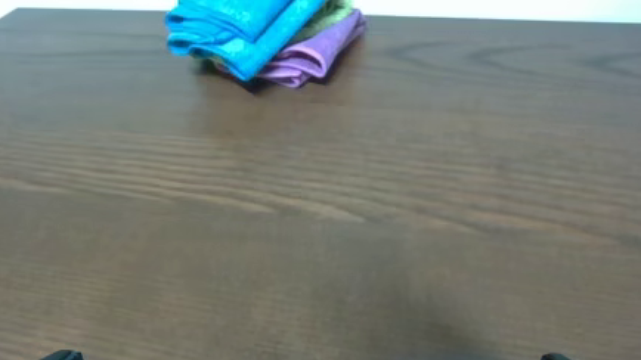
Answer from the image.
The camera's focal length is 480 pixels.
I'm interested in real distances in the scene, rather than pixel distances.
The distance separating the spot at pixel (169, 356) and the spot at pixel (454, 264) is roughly 17 centimeters.
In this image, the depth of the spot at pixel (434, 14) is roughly 60 centimeters.
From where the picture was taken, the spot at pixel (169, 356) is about 25 centimeters away.
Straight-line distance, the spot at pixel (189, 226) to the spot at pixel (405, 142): 18 centimeters.
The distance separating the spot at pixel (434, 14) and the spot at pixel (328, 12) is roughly 18 centimeters.
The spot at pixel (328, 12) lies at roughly 48 centimeters from the camera.
